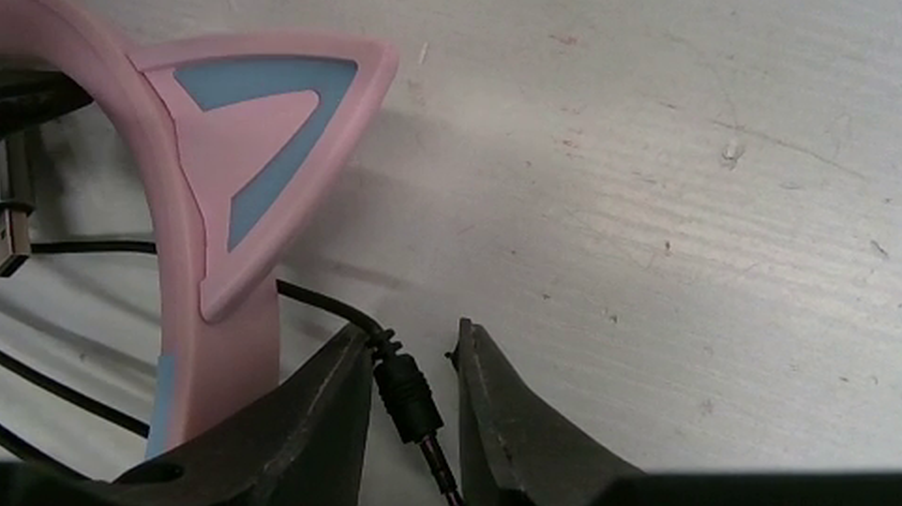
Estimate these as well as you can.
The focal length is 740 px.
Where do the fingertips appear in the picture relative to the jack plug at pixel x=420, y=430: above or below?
above
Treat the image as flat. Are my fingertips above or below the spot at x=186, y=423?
above
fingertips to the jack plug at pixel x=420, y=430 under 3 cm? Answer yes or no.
yes
